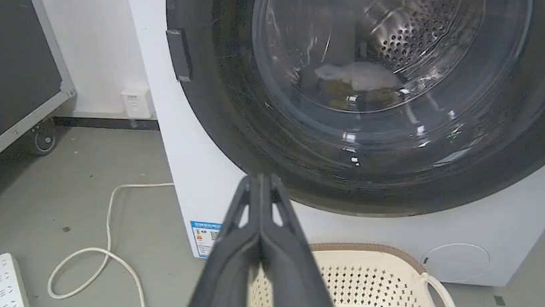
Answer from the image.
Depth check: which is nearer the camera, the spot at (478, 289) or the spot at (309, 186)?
The spot at (309, 186).
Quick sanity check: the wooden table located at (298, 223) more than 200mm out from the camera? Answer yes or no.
I don't see any wooden table in this image.
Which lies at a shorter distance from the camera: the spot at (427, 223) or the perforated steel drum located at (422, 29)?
The perforated steel drum located at (422, 29).
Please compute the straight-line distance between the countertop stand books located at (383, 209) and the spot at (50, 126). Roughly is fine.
I don't see any countertop stand books in this image.
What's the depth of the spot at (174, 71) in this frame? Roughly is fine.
444mm.
